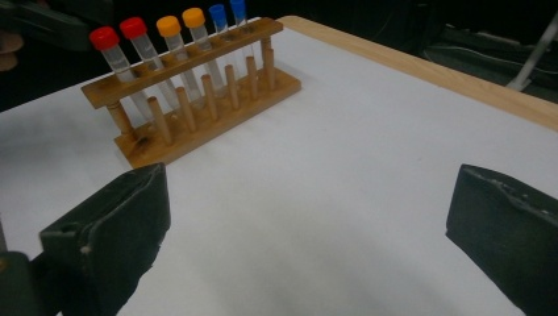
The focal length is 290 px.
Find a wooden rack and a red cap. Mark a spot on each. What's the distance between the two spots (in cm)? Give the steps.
Wooden rack: pixel (191, 125), depth ≈ 32.5 cm
Red cap: pixel (103, 37), depth ≈ 24.7 cm
Gap in the image plane ≈ 8.7 cm
Depth gap = 32.5 - 24.7 = 7.8 cm
Distance = √(gap in the image plane² + depth gap²) = √(8.7² + 7.8²) = 11.7 cm
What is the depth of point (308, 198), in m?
0.276
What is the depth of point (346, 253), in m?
0.236
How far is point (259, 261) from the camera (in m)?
0.234
